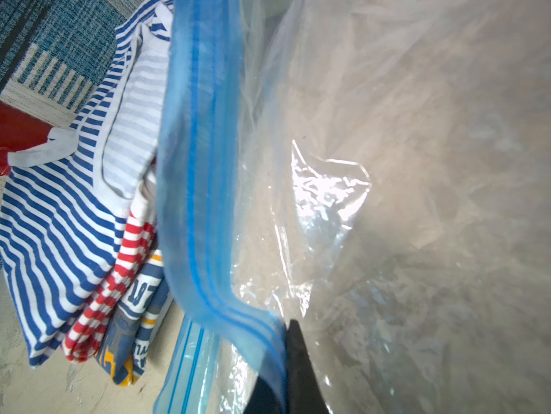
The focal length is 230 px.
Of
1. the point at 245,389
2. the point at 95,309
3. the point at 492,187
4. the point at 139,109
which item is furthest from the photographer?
the point at 139,109

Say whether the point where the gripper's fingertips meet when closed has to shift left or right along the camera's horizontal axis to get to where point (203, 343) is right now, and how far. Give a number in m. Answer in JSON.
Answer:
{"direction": "left", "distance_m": 0.049}

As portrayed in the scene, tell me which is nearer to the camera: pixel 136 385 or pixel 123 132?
pixel 136 385

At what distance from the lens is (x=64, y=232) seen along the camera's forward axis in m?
0.194

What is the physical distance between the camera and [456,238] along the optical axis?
0.094m

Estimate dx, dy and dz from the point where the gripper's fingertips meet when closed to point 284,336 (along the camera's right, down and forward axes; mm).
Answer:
(-1, -6, -10)

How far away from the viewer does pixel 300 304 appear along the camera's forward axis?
0.398 ft

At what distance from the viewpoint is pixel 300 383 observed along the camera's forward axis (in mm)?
65

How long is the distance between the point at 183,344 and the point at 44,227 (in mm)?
171

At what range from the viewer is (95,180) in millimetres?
187

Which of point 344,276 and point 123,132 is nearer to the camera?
point 344,276

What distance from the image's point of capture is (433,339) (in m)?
0.089

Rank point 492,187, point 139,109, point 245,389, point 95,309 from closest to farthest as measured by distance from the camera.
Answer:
1. point 492,187
2. point 245,389
3. point 95,309
4. point 139,109

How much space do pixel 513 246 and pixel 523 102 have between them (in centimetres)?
5.9

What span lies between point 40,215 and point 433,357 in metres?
0.315

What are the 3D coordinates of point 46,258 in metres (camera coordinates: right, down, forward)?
(-0.183, 0.038, 0.193)

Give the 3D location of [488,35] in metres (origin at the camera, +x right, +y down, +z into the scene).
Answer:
(0.106, -0.079, 0.109)

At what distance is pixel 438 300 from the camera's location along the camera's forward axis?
0.091 m

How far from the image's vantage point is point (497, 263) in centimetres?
8.5

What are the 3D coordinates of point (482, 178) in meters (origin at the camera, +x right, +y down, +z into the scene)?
(0.088, -0.011, 0.095)

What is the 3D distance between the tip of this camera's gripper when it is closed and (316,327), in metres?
0.025

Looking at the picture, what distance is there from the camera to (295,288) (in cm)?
12.5

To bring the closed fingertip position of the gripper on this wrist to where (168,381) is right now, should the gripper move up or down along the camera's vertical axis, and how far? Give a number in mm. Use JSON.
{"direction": "down", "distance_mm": 56}

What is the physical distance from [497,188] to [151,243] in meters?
0.195

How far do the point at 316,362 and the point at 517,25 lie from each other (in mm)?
176

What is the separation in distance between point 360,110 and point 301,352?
12.2 cm

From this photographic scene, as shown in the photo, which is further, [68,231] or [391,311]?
[68,231]
